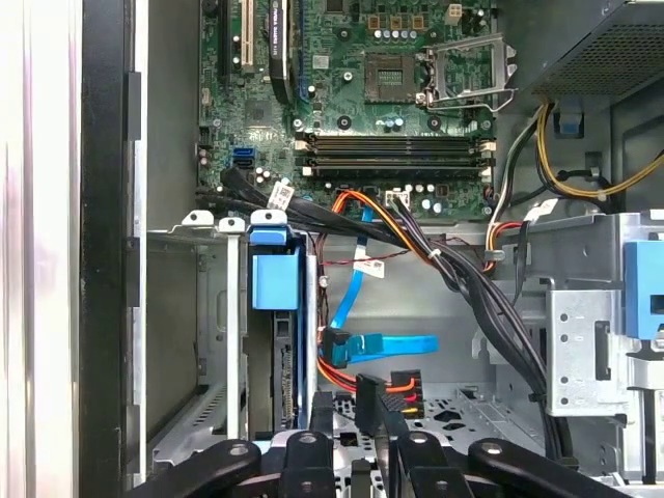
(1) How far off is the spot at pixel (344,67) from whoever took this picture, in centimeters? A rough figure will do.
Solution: Depth: 34 centimeters.
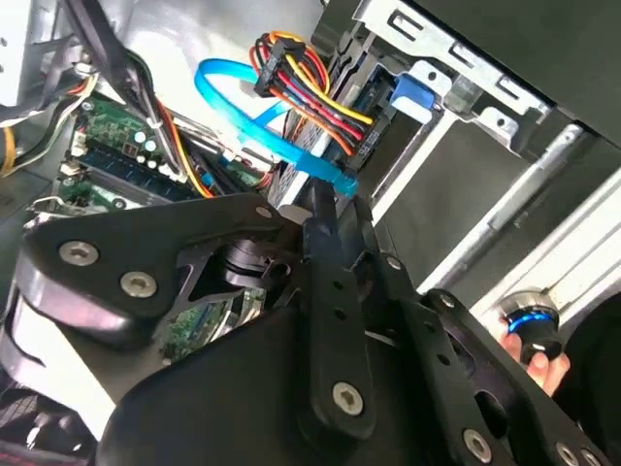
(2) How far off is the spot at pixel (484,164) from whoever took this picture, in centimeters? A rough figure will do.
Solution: Depth: 22 centimeters.
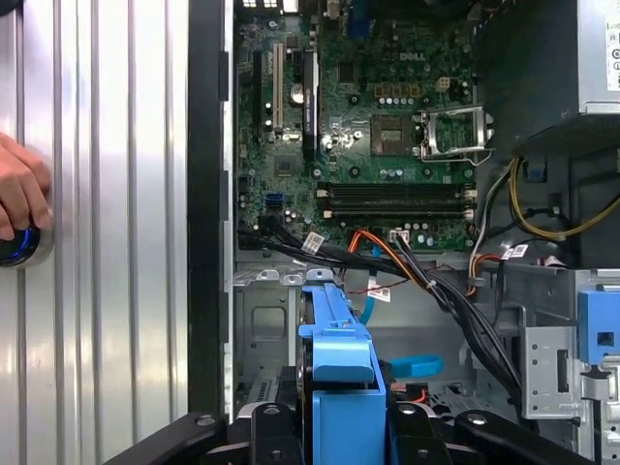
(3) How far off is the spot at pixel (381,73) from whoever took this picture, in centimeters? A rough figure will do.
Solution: Depth: 40 centimeters.
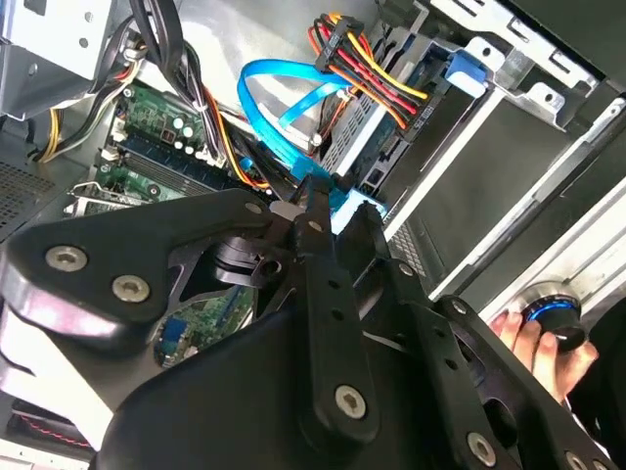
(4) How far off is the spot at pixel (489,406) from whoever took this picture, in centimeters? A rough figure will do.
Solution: Depth: 10 centimeters.
